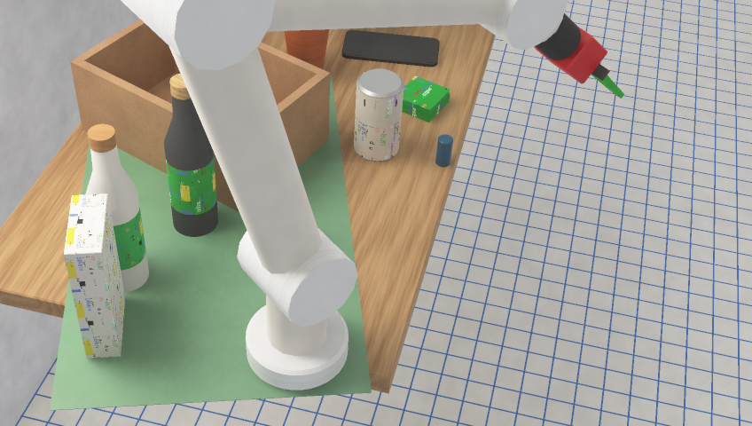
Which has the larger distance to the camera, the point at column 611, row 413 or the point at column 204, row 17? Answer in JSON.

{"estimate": "point at column 611, row 413"}

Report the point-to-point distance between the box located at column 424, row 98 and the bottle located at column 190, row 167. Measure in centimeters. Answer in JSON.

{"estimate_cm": 43}

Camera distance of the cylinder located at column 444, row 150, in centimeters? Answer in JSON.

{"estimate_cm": 148}

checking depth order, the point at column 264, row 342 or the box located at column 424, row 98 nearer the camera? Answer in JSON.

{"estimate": "point at column 264, row 342"}

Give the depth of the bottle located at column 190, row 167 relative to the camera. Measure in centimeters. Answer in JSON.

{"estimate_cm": 129}

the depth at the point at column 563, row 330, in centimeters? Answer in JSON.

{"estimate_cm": 236}

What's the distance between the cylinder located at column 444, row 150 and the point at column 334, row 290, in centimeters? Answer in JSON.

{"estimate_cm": 42}

